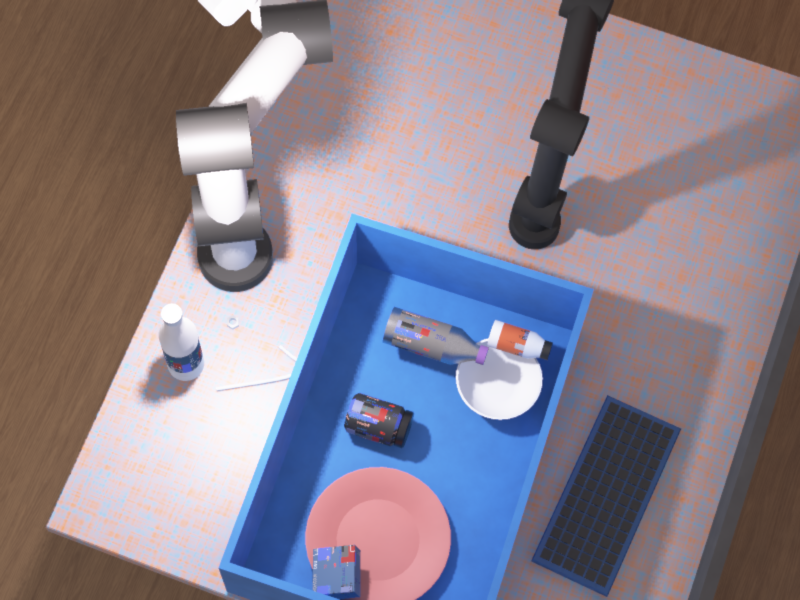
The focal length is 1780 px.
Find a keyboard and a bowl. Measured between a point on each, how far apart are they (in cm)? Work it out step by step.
Keyboard: at (606, 496), depth ≈ 282.3 cm
Bowl: at (499, 384), depth ≈ 289.4 cm
Gap in the image plane ≈ 24.0 cm
Depth gap = 289.4 - 282.3 = 7.1 cm
Straight-line distance = √(gap in the image plane² + depth gap²) = √(24.0² + 7.1²) = 25.0 cm
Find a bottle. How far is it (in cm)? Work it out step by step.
Pixel: (518, 341)
Edges: (491, 333), (549, 351)
Size in pixels = √((549 - 491)² + (351 - 333)²) = 61 px
True size ≈ 9.7 cm
Distance from the camera = focal length · true size / size in pixels = 1780 · 9.7 / 61 = 283.0 cm
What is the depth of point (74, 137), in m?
3.87
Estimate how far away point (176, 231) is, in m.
3.79
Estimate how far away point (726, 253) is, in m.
2.99
